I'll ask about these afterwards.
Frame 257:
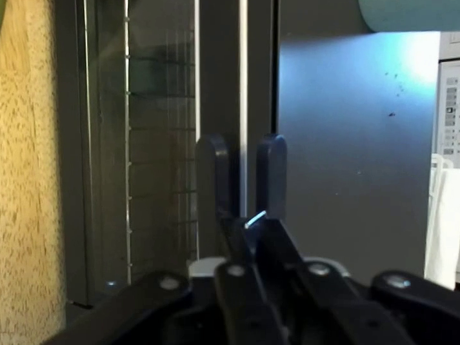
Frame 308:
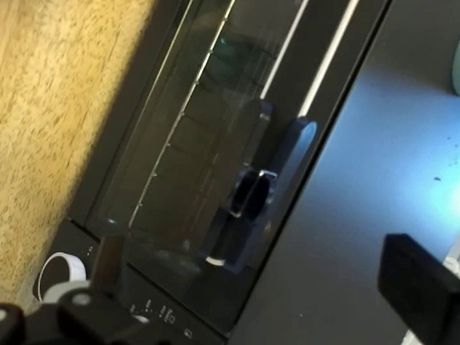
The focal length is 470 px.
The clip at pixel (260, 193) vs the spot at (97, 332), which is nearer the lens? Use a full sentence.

Of the clip at pixel (260, 193) and the spot at (97, 332), nearest the camera position is the spot at (97, 332).

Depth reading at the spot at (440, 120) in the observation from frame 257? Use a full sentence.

The spot at (440, 120) in the observation from frame 257 appears at a camera distance of 1.396m.

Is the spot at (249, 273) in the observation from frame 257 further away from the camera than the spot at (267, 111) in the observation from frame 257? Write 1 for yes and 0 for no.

0

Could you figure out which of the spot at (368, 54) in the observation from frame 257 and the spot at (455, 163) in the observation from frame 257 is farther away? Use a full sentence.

Of the pair the spot at (368, 54) in the observation from frame 257 and the spot at (455, 163) in the observation from frame 257, the one farther out is the spot at (455, 163) in the observation from frame 257.

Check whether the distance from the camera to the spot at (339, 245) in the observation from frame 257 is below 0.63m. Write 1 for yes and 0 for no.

1

